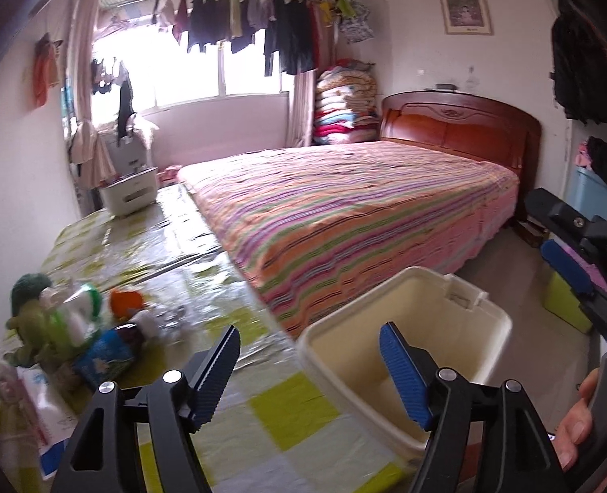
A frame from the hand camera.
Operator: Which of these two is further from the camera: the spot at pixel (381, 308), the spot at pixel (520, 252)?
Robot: the spot at pixel (520, 252)
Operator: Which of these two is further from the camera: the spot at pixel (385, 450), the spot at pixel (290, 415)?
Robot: the spot at pixel (290, 415)
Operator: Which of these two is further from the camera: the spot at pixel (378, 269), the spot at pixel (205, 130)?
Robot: the spot at pixel (205, 130)
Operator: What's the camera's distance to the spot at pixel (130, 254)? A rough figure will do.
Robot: 16 in
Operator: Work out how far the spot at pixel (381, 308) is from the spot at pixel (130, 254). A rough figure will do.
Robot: 18 in
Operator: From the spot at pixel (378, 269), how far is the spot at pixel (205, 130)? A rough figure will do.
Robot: 101 in
